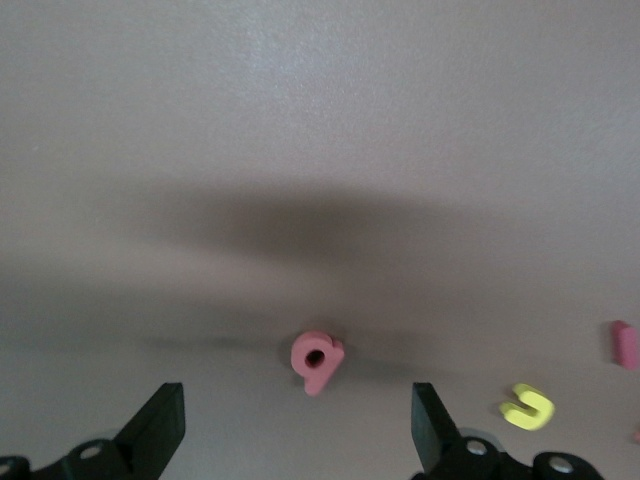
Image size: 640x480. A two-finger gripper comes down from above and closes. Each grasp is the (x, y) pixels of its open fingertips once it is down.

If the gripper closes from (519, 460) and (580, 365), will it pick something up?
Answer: No

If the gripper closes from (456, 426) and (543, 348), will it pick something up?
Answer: No

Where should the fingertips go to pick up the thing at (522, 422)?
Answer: [[497, 438], [555, 369]]

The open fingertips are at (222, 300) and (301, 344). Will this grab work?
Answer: No

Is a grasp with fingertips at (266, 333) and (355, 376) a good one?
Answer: Yes

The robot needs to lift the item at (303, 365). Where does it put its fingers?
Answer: [[271, 338], [347, 376]]

